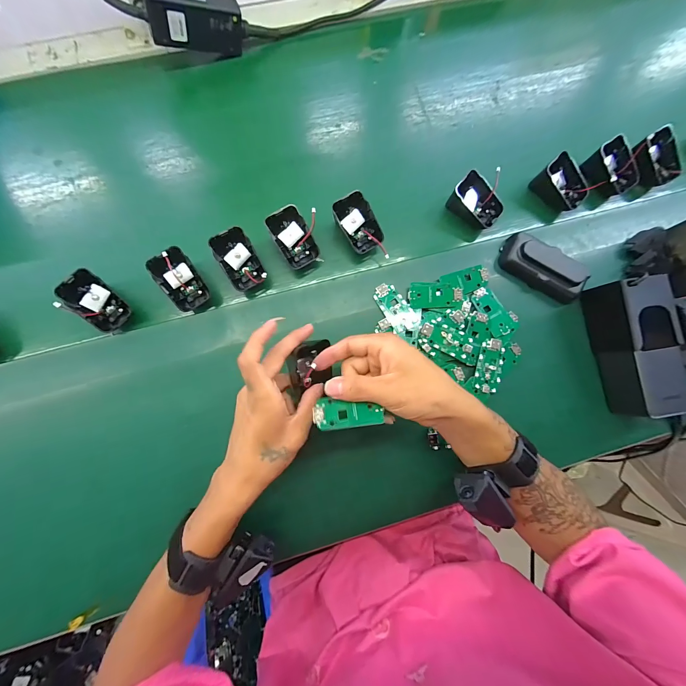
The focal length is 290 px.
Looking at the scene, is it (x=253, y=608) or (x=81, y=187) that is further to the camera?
(x=253, y=608)

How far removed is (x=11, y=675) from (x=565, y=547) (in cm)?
82.4

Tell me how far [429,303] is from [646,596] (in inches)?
12.22

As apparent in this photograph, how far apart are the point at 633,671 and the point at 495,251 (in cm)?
39.3

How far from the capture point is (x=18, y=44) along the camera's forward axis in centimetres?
43.2

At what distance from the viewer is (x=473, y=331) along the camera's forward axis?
0.360 metres

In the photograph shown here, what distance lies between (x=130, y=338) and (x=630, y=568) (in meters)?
0.555

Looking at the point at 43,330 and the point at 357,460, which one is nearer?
the point at 357,460

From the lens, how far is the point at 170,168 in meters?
0.577

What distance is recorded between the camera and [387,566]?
1.194 ft

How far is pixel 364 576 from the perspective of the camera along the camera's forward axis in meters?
0.363

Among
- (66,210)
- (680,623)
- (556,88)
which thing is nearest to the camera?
(680,623)

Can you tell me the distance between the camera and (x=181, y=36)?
0.394m

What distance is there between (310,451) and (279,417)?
0.113 meters

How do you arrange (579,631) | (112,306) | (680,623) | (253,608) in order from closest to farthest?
(680,623), (579,631), (112,306), (253,608)

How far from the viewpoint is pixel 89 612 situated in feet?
1.022

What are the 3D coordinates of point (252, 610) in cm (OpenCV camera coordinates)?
(-18.4, 54.6, 60.1)

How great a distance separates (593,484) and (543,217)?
1.181 metres

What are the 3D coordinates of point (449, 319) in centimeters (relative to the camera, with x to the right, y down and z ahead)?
(13.0, -2.8, 35.8)

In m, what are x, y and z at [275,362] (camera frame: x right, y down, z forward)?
(-0.064, 0.018, 0.280)

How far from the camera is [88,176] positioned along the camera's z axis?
0.397 m

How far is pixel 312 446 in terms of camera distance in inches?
13.78

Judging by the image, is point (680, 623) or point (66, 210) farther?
point (66, 210)
